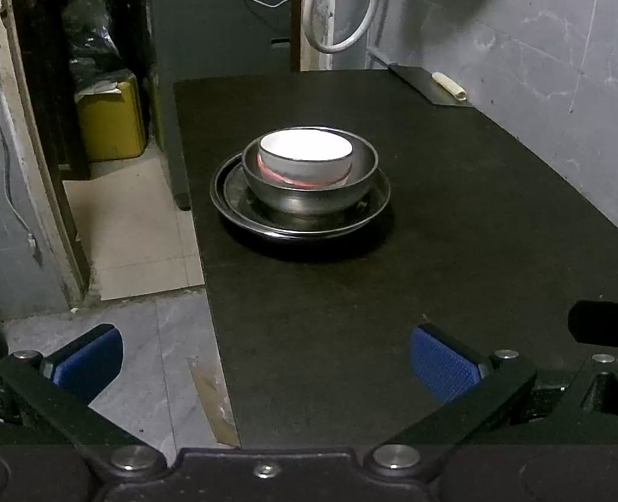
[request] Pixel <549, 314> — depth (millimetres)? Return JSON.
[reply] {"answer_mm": 359}
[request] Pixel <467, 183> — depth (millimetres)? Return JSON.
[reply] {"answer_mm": 512}
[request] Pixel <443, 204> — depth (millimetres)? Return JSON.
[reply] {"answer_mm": 474}
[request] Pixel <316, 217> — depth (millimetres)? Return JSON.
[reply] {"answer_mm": 389}
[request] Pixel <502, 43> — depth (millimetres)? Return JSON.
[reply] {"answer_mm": 602}
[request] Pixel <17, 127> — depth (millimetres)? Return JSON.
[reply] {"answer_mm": 857}
